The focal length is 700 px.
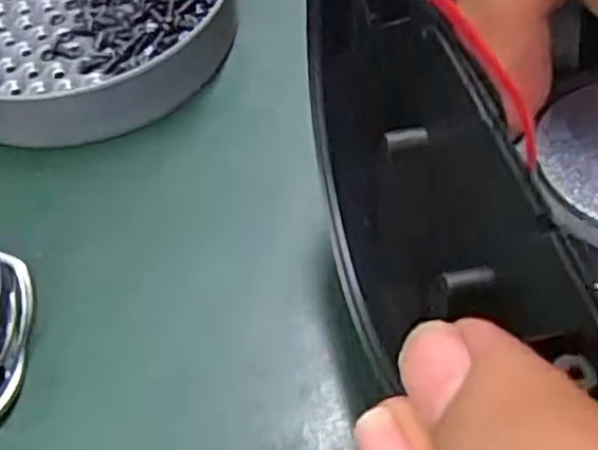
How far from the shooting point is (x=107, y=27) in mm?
222

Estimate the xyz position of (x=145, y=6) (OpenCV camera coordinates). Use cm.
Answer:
(-5.0, -7.0, 22.3)

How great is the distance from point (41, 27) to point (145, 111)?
5.3cm

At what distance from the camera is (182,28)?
21.7 cm

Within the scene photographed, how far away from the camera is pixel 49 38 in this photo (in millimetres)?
224

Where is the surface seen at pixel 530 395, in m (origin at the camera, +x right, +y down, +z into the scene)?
(0.024, 0.018, 0.075)

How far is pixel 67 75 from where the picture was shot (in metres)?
0.21

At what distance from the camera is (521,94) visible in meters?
0.13

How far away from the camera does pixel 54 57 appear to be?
8.56 inches

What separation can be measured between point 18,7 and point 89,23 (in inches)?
1.22

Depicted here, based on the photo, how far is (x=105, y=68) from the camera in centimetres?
21.2

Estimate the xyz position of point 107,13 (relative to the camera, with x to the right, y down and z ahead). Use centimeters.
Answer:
(-6.3, -6.9, 22.5)

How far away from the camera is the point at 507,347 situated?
0.09 metres

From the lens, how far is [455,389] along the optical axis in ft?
0.27
